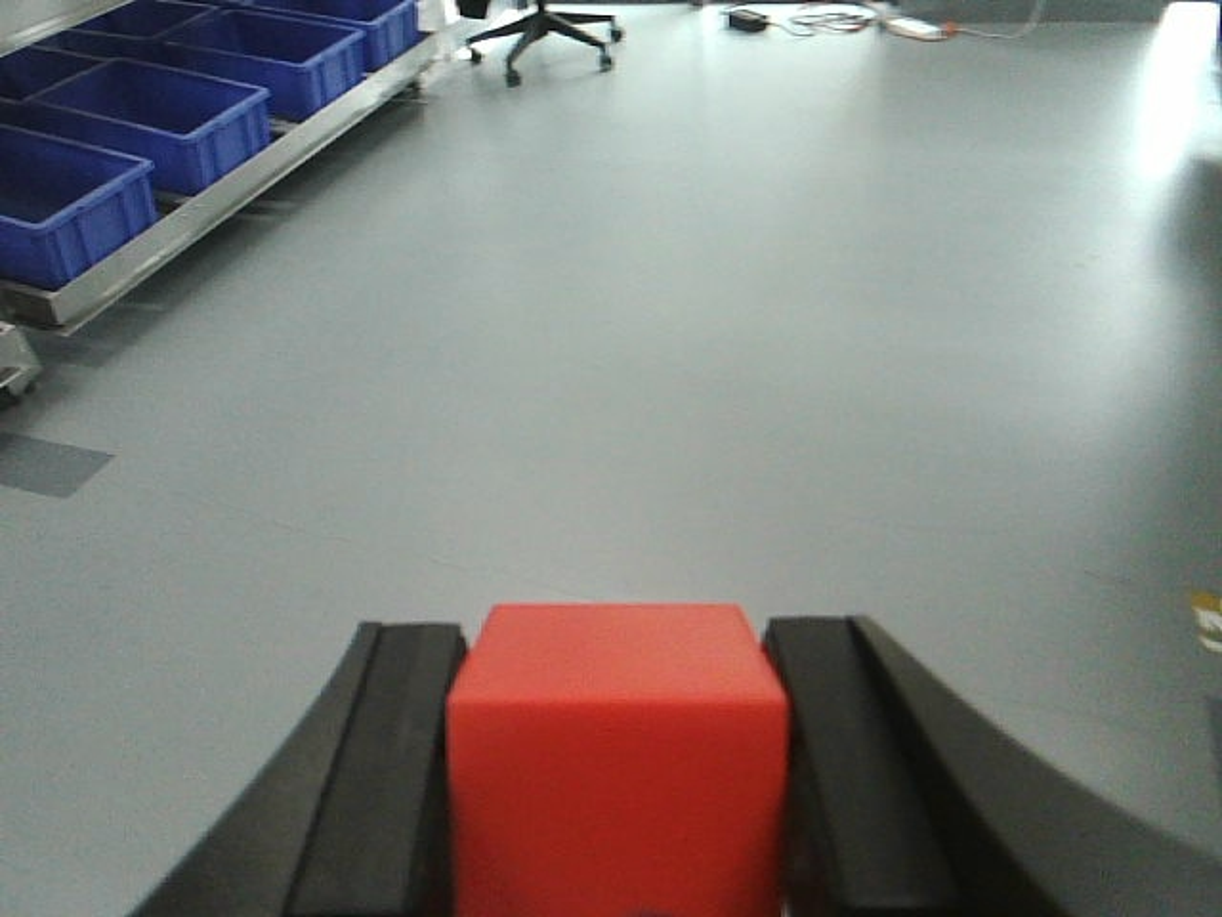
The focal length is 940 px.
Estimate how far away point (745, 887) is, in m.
0.102
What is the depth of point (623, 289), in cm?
217.9
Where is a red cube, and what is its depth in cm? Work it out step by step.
Position in the image: (617, 753)
Opposite edges: (449, 761), (785, 761)
Span in the image = 785 - 449 = 336 px
Physical span ≈ 3.4 cm
Distance from the camera = focal length · physical span / span in the image = 940 · 3.4 / 336 = 9.5 cm
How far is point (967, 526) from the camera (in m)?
1.495
